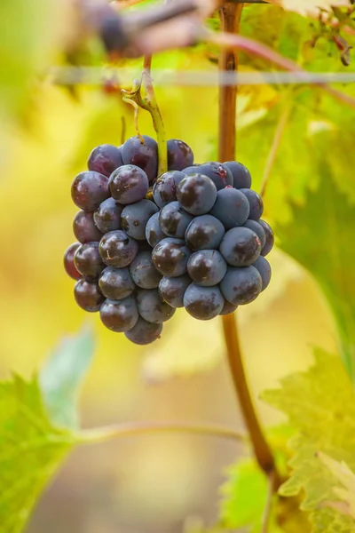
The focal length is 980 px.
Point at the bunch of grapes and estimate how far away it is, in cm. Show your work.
Pixel: (165, 237)
Edges: (74, 232), (272, 244)
Apparent size = sqrt((272 - 74)^2 + (244 - 232)^2) = 198 px
Real size ≈ 7.5 cm
Depth = focal length * real size / apparent size = 980 * 7.5 / 198 = 37.1 cm
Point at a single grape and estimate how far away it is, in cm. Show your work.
Pixel: (142, 155)
Edges: (128, 139), (156, 173)
Apparent size = sqrt((156 - 128)^2 + (173 - 139)^2) = 44 px
Real size ≈ 1.7 cm
Depth = focal length * real size / apparent size = 980 * 1.7 / 44 = 37.9 cm
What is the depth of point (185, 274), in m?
0.37
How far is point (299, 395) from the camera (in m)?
0.48
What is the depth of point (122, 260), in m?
0.37
